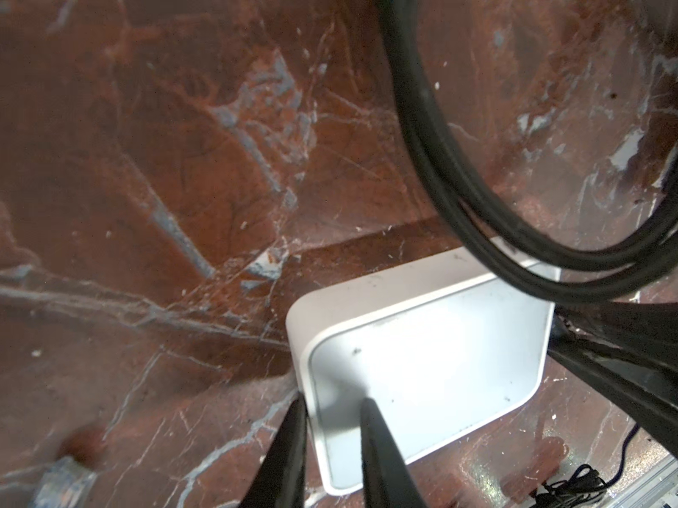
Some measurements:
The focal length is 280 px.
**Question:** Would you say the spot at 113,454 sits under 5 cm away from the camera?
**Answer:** no

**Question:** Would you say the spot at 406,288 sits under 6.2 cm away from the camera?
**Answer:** no

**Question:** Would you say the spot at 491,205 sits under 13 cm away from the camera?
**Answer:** yes

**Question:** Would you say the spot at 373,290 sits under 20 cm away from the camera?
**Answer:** yes

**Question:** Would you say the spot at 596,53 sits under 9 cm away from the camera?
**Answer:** no

